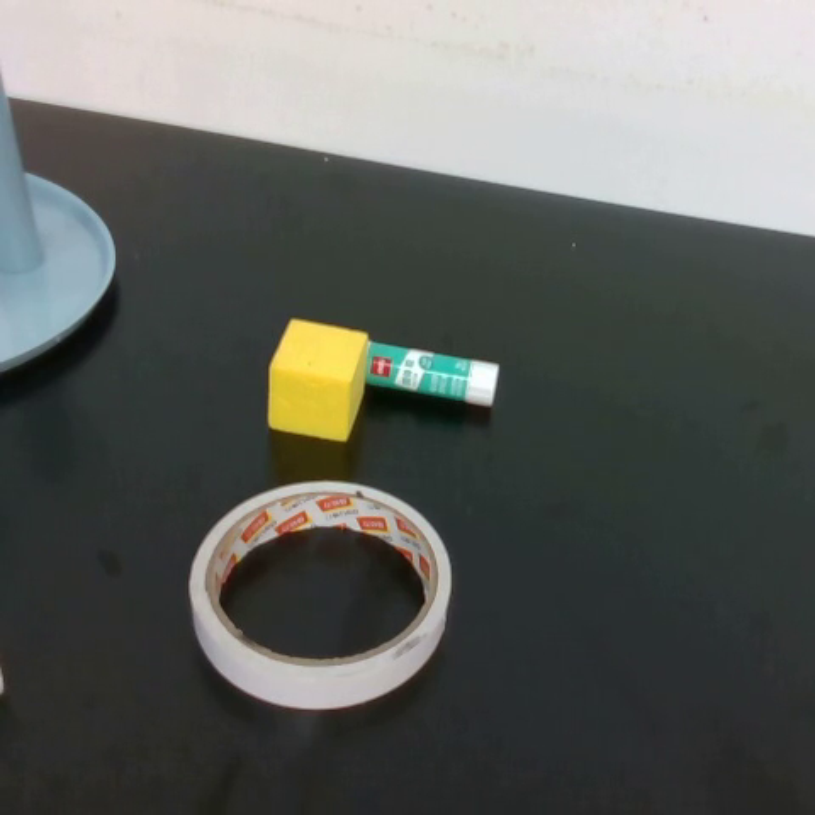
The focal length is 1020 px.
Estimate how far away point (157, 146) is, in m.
0.608
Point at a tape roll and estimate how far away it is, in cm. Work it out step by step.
Position in the image: (284, 680)
Edge pixels: (191, 595), (450, 595)
Size in the image = 450 - 191 = 259 px
True size ≈ 9.0 cm
Distance = focal length × true size / size in the image = 1020 × 9.0 / 259 = 35.4 cm
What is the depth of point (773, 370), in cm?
54.8
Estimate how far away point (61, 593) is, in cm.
37.1
